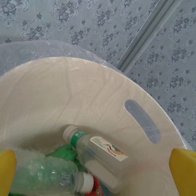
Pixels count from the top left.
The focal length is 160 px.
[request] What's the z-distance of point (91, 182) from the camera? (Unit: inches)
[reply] 11.0 in.
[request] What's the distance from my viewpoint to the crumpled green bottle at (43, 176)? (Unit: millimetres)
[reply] 243 mm.
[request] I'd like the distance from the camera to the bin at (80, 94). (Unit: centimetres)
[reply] 30.1 cm.
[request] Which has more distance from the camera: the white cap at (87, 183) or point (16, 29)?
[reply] Point (16, 29).
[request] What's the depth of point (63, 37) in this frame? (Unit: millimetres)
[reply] 410 mm.
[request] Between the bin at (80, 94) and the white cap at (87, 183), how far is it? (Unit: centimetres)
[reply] 15.7 cm.
